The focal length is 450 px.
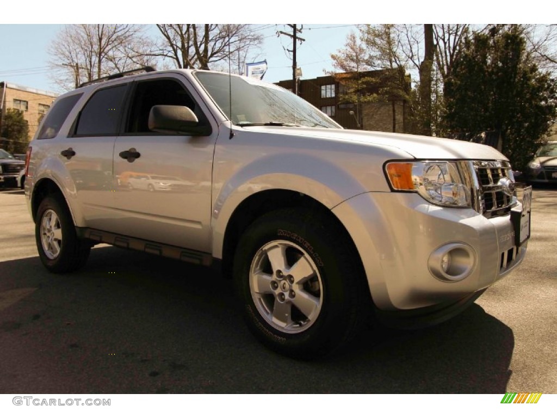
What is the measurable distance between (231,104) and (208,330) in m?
1.59

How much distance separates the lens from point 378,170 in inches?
88.1

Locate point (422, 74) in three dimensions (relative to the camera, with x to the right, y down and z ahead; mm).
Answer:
(6603, -6155, 20562)

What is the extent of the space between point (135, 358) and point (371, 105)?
1600 inches

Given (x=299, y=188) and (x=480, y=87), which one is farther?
(x=480, y=87)

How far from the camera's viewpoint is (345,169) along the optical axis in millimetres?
2340

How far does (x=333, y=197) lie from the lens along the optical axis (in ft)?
7.67

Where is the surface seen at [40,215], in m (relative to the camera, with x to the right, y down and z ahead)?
(-2.43, 0.07, 4.60)

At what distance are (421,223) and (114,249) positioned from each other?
456 cm

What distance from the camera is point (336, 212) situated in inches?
91.6

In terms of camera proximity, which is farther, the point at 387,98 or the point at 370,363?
the point at 387,98

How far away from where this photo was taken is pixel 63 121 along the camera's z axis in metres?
4.46

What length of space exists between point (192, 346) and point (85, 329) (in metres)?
0.83

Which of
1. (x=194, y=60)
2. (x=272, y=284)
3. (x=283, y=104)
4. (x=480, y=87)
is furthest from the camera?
(x=194, y=60)

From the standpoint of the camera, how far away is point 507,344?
2723mm

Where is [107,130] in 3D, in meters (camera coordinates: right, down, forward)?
(-1.48, -0.68, 3.91)

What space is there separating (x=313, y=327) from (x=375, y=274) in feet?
1.56

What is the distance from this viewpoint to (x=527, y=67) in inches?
655

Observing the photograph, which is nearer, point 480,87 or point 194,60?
point 480,87

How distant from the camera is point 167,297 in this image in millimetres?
3730

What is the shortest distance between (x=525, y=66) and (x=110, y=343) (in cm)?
1823

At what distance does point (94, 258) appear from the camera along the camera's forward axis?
17.1 ft

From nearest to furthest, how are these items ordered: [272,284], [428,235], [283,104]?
[428,235]
[272,284]
[283,104]
